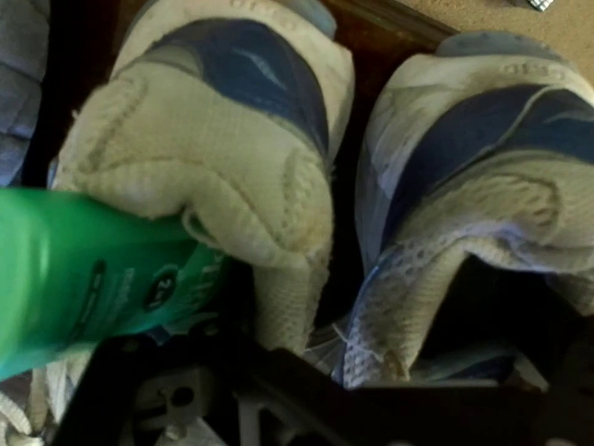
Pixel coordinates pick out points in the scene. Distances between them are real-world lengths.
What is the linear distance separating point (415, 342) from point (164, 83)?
0.102 metres

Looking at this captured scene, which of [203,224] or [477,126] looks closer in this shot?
[203,224]

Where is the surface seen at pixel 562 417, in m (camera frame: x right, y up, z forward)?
(0.044, -0.032, 0.075)

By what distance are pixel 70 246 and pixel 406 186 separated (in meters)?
0.107

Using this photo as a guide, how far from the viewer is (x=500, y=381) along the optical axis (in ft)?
0.563

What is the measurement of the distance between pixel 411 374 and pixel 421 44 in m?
0.123

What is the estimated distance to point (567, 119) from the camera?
11.5 centimetres

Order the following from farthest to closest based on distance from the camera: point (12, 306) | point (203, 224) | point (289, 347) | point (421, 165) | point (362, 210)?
point (362, 210) → point (421, 165) → point (289, 347) → point (203, 224) → point (12, 306)

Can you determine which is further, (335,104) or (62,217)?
(335,104)

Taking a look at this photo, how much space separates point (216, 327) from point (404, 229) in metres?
0.063

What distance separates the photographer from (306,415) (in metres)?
0.079

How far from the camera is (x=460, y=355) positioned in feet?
0.545

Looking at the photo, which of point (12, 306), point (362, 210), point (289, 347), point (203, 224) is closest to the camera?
point (12, 306)

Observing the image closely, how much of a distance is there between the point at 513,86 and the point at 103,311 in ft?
0.429

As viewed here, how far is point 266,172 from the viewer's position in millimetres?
97

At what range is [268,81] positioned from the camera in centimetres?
11.2

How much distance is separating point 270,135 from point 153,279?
4.0 cm

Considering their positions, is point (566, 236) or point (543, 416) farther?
point (566, 236)

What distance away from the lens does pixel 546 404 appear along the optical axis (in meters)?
0.078

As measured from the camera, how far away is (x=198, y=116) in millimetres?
97

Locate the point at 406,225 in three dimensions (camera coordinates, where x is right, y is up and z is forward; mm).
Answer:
(33, -1, 139)

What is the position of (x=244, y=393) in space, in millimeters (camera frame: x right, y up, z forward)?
(-11, -35, 93)

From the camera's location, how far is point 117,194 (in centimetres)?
8.8
